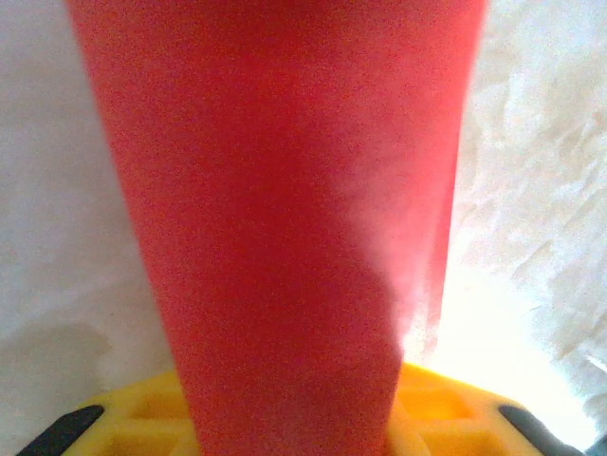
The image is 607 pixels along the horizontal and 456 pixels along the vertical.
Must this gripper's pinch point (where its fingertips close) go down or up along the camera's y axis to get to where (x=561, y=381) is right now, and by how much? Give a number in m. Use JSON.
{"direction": "down", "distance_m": 0.047}

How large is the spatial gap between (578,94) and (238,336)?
0.114 meters

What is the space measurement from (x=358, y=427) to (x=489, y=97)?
0.263 ft

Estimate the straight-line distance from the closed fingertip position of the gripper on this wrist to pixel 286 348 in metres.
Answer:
0.040

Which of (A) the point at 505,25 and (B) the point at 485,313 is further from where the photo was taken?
(B) the point at 485,313

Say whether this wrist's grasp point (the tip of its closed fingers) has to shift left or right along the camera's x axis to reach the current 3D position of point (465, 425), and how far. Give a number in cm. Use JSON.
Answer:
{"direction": "right", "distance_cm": 2.6}

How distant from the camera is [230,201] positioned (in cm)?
5.3

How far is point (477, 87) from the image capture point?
8.7cm

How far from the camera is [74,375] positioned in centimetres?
7.5

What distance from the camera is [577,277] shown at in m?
0.154

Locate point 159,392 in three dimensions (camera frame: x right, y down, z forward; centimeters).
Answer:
(-2.7, 3.1, 7.1)

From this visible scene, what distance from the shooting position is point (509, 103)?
9.4 centimetres

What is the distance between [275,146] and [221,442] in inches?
1.90

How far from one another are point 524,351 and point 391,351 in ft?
0.435

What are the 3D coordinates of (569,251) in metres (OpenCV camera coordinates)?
(0.104, 0.008, 0.141)

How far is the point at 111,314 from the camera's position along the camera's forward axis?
72 mm

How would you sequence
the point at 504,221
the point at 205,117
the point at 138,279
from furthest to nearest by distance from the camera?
the point at 504,221
the point at 138,279
the point at 205,117

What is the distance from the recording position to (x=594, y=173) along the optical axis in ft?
0.409

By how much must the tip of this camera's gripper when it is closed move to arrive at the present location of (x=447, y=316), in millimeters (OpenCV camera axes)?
(49, -6, 30)

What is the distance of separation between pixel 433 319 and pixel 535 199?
0.163 ft

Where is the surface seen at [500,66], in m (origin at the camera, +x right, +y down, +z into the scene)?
(0.048, -0.039, 0.087)

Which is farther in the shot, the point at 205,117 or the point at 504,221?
the point at 504,221

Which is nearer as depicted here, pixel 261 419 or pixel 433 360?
pixel 261 419

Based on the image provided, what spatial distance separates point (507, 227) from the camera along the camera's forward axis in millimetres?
117

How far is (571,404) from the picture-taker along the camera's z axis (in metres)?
0.226

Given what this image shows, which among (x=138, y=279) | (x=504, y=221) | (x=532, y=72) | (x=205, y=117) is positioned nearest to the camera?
(x=205, y=117)

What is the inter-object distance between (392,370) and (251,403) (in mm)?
25
